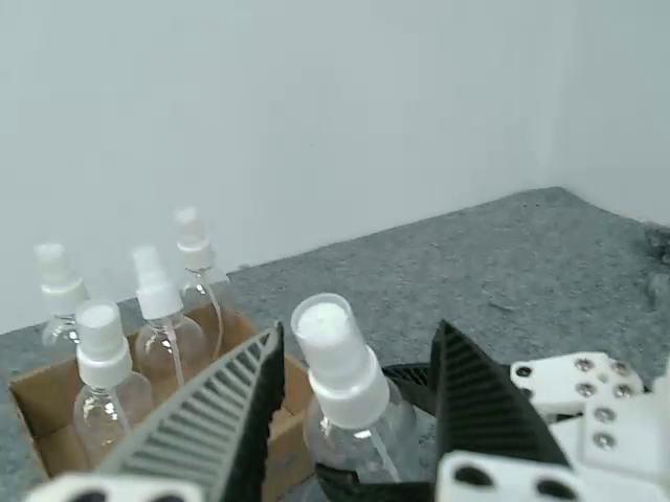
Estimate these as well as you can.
[request] Tell me whether point (325, 50) is closer to the camera than point (404, 199). True or false?
[reply] true
[request] What's the length of the vector from point (478, 200) to point (251, 118)? Use millimetres. Roughly is fine. Just the number.
[reply] 382
[request] I'd like the distance from the camera to point (251, 118). Use millimetres. Roughly is fine. Just the number.
[reply] 542
[request] At what distance from the camera does point (148, 190) appear? Use millimetres. Roughly is fine. Just the number.
[reply] 532
[request] Need the farther of point (647, 127) and point (478, 200) from the camera.
[reply] point (478, 200)
[request] How far away does point (523, 174) sit from the point where this was shot? Use millimetres. Roughly is fine. Just the number.
[reply] 753
[request] how far apart point (148, 190) and point (404, 199)
Use millimetres. Roughly is fine. Just the number.
[reply] 344
